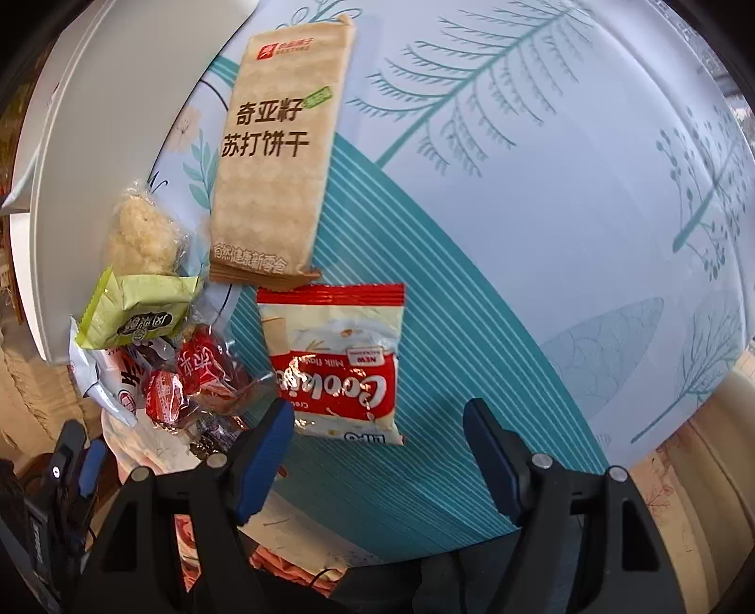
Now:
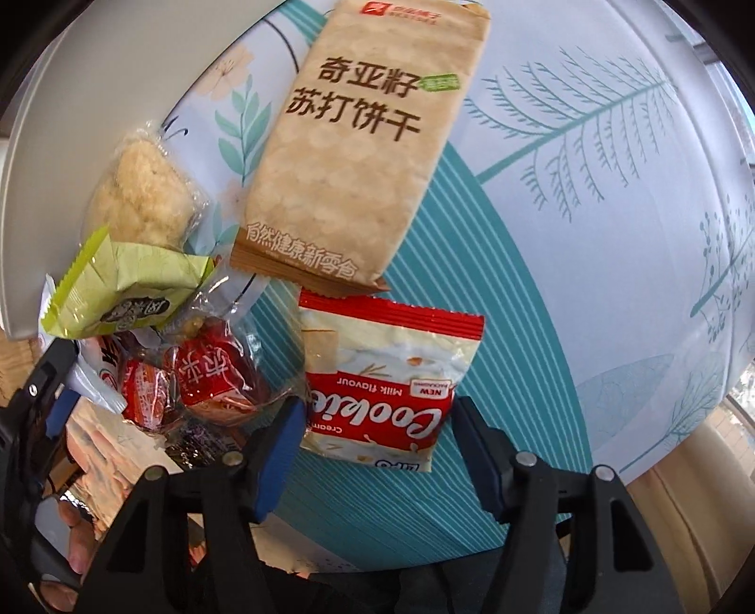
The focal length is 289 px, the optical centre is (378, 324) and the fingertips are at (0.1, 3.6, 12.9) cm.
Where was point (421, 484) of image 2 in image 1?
[404, 460]
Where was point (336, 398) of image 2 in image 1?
[295, 375]
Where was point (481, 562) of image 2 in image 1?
[495, 548]
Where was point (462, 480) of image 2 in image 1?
[446, 456]
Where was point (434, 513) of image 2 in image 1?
[432, 495]
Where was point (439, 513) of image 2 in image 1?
[437, 494]
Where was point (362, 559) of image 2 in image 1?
[382, 549]
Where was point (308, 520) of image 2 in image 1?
[321, 507]
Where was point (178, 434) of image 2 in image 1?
[198, 432]
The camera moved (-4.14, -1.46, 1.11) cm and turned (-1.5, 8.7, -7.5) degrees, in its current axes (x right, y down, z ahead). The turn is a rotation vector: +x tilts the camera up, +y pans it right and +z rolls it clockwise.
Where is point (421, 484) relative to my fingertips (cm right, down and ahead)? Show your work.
Match in image 1: (404, 460)
Lens distortion: large, but it has little effect on this depth
Corrected for the turn = (404, 460) rotated by (1.5, -8.7, 7.5) degrees = (343, 451)
Shift in x = 343 - 421 = -78 px
Pixels from centre = 343 - 378 = -35 px
Depth = (focal length × move right - pixels from centre × move ahead) / shift = (289 × (-4.14) - (-35) × 1.11) / (-78) = (-1196.46 - (-38.85)) / (-78) = -1157.61 / (-78) = 14.8 cm
Right of the camera ≈ 2.5 cm
Down from the camera ≈ 9.2 cm
Offset = (right, down, depth) - fingertips = (2.5, 9.2, 14.8) - (0.1, 3.6, 12.9) = (2.4, 5.6, 1.9) cm
Between the fingers? no
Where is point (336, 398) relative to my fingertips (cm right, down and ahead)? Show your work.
Match in image 1: (295, 375)
Lens distortion: small
Corrected for the turn = (295, 375) rotated by (1.5, -8.7, 7.5) degrees = (240, 355)
Shift in x = 240 - 336 = -96 px
Pixels from centre = 240 - 378 = -138 px
Depth = (focal length × move right - pixels from centre × move ahead) / shift = (289 × (-4.14) - (-138) × 1.11) / (-96) = (-1196.46 - (-153.18)) / (-96) = -1043.28 / (-96) = 10.9 cm
Right of the camera ≈ -1.7 cm
Down from the camera ≈ 2.9 cm
Offset = (right, down, depth) - fingertips = (-1.7, 2.9, 10.9) - (0.1, 3.6, 12.9) = (-1.8, -0.7, -2.0) cm
Between the fingers? maybe
